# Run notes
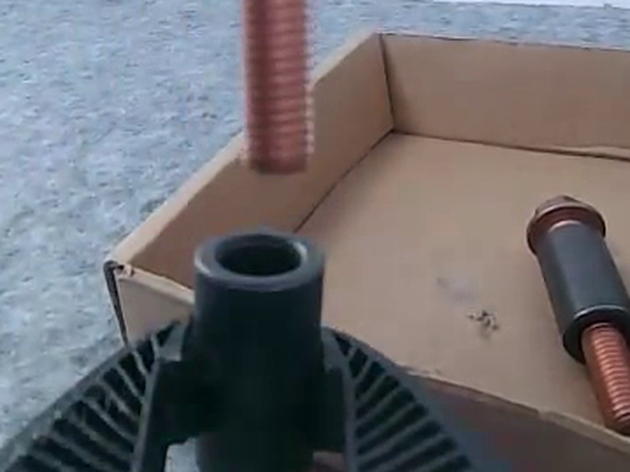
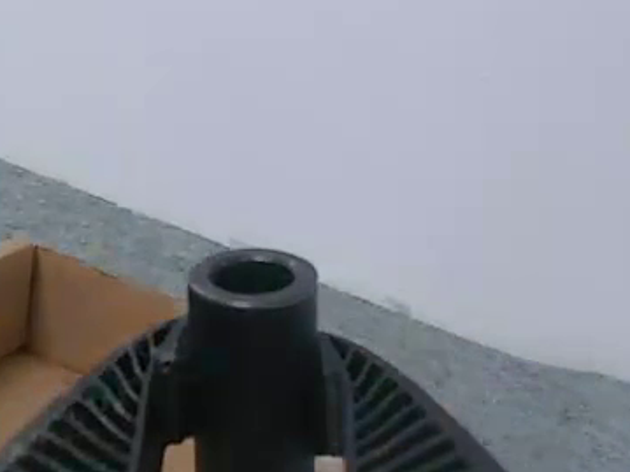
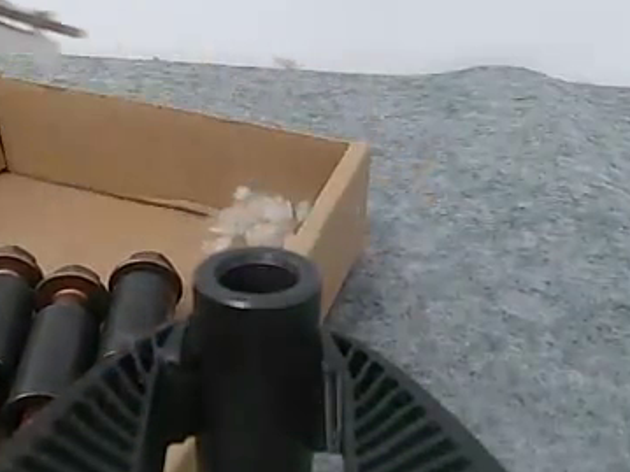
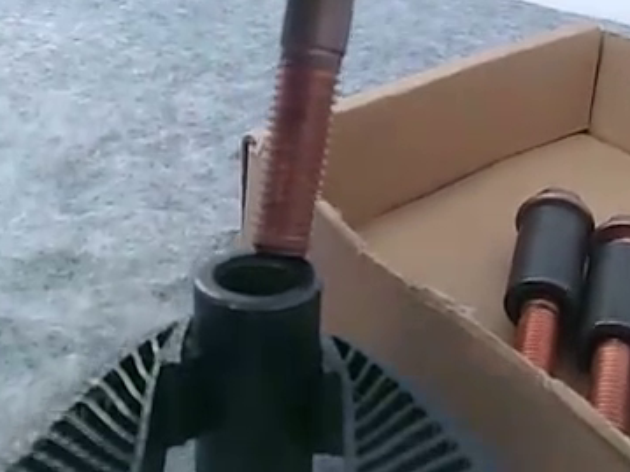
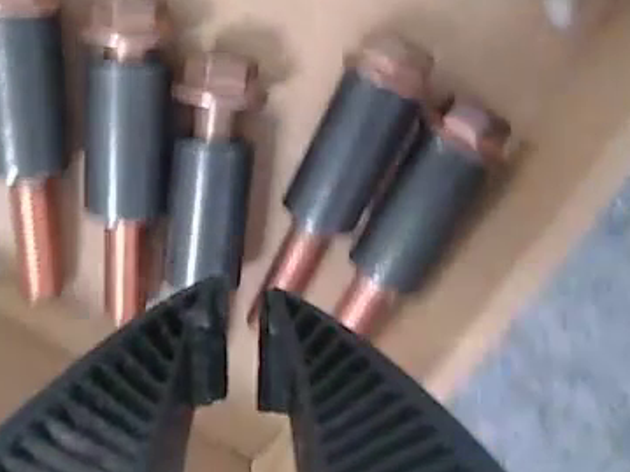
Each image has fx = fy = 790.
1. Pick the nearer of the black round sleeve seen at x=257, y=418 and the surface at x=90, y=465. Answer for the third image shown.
It's the surface at x=90, y=465.
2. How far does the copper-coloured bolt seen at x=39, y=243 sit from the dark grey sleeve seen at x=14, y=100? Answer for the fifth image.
About 3.3 centimeters apart.
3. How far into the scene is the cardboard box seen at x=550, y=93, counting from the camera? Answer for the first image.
26.7 centimeters from the camera.
